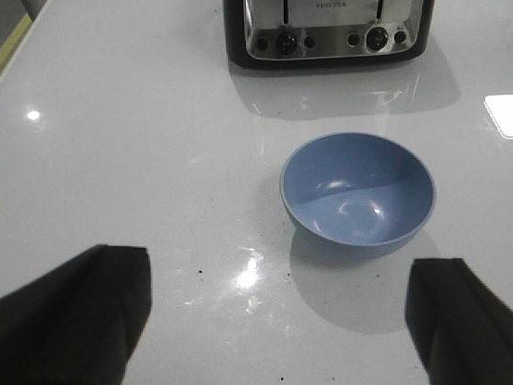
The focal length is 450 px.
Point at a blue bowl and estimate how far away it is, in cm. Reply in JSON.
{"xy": [357, 194], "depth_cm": 45.3}
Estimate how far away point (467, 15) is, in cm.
70.9
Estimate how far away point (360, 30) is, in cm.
57.1
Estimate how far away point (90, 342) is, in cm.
7.7
